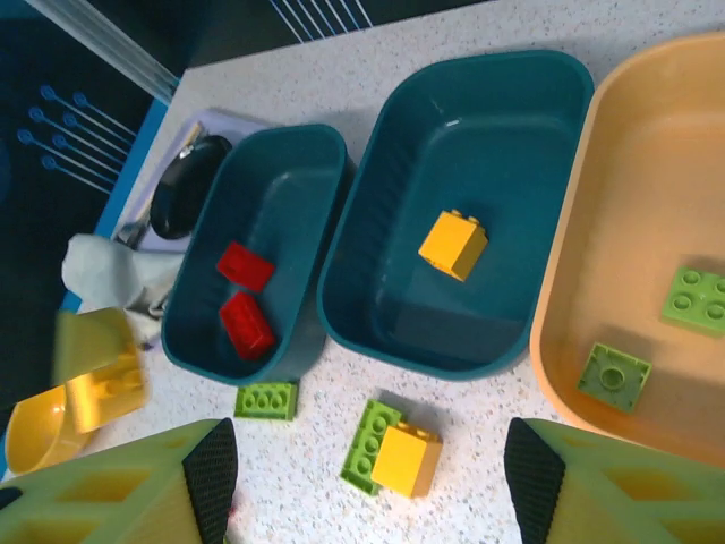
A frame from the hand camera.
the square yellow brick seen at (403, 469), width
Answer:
0.039 m.
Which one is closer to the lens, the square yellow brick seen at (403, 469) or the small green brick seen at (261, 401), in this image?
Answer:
The square yellow brick.
